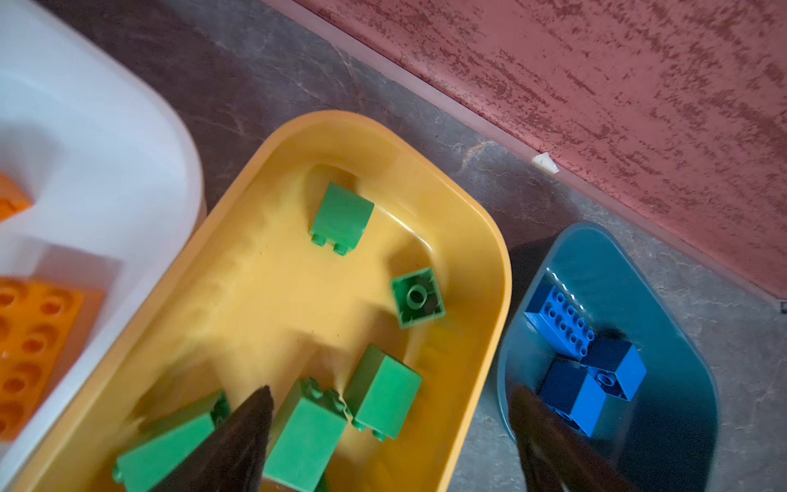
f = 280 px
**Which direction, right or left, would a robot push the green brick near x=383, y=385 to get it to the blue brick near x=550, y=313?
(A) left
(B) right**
B

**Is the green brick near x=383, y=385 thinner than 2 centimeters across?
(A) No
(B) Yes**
A

